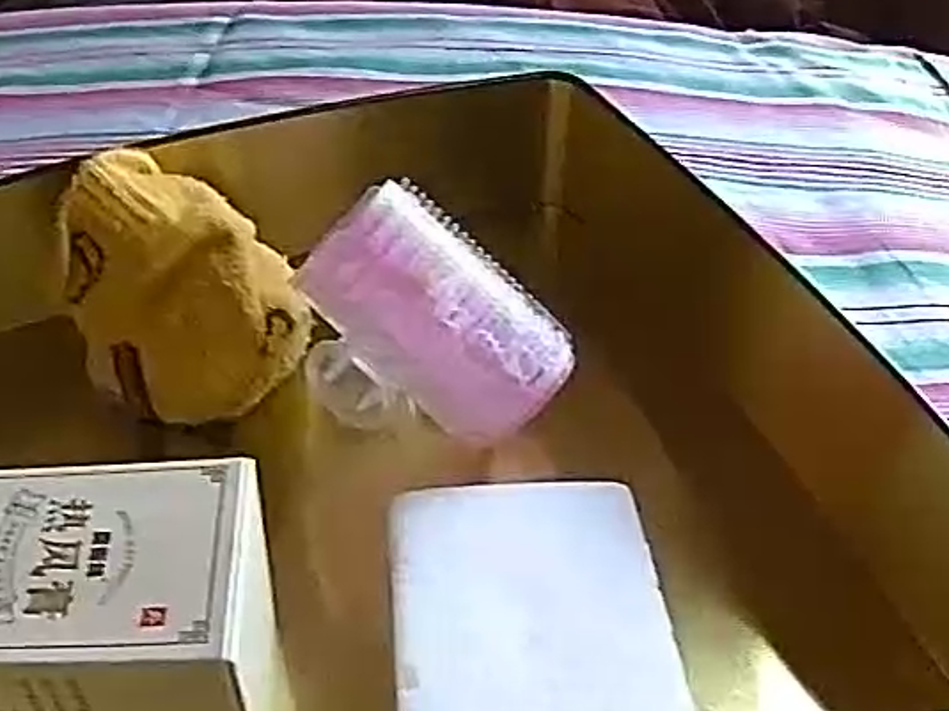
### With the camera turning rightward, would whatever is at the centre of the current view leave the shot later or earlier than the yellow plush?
later

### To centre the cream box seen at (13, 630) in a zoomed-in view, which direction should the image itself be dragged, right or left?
right

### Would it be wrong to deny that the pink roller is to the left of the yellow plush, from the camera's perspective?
no

